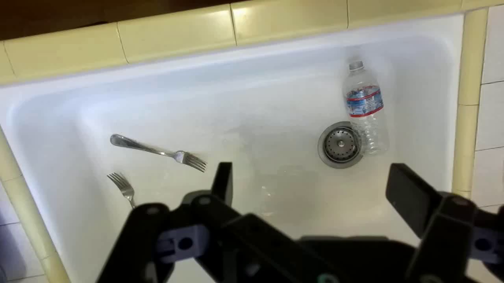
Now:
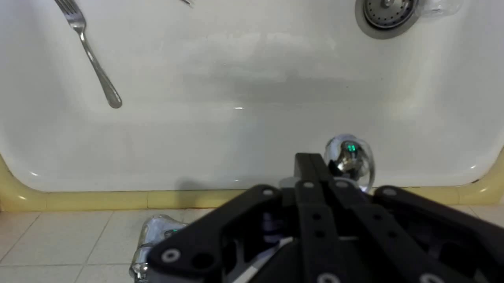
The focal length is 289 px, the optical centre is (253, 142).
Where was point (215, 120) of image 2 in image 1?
hidden
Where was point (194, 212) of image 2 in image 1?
out of view
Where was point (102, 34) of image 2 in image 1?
[144, 196]
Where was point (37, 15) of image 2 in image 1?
[101, 193]
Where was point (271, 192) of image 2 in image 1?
on the gripper
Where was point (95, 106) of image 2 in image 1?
hidden
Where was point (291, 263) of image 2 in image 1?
on the gripper
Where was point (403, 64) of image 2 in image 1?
[364, 182]
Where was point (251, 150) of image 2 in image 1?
hidden
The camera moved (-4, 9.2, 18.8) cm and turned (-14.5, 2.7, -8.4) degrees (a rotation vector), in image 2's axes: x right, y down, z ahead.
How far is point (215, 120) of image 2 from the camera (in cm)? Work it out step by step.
Match in image 1: hidden, so can't triangulate
Depth by eye ~ 54.6 cm
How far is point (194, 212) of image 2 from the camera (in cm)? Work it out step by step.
Match in image 1: out of view, so can't triangulate
Depth by eye ~ 43.3 cm
